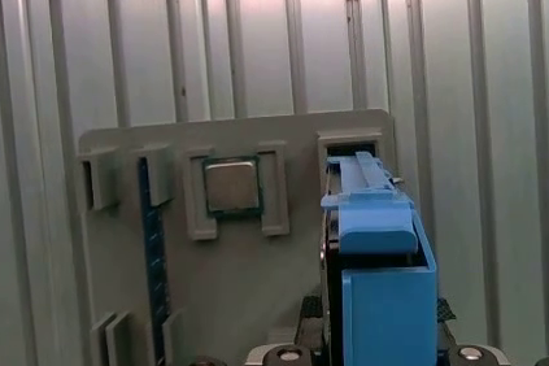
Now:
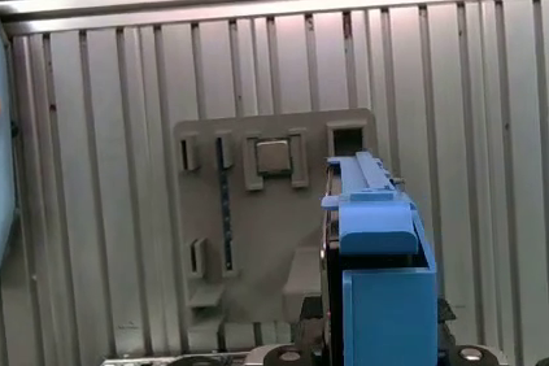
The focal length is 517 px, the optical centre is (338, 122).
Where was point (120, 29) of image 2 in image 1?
out of view
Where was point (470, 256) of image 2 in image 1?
[543, 341]
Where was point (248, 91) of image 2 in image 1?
[195, 84]
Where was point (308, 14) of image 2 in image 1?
out of view
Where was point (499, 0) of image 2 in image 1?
out of view
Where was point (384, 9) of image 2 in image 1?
out of view
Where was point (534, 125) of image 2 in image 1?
out of view
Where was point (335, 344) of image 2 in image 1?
on the gripper
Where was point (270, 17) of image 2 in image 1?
out of view
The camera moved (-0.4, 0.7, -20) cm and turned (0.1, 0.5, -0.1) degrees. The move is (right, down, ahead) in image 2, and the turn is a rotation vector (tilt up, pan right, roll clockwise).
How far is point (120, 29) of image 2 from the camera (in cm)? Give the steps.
Same point in image 1: out of view, so can't triangulate
Depth by eye ≈ 54.3 cm
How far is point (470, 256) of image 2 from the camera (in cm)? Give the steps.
Same point in image 1: (543, 341)
Lens distortion: small
Without the rotation = (543, 341) rotated by (-0.1, -0.5, 0.1) degrees = (538, 342)
Disparity in y = 342 - 256 = 86 px
Pixels from centre = 342 - 122 = 220 px
Depth = (focal length * move down - pixels from centre * move ahead) / disparity = (517 * 0.7 - 220 * (-20)) / 86 = (361.9 - (-4400)) / 86 = 4761.9 / 86 = 55.4 cm
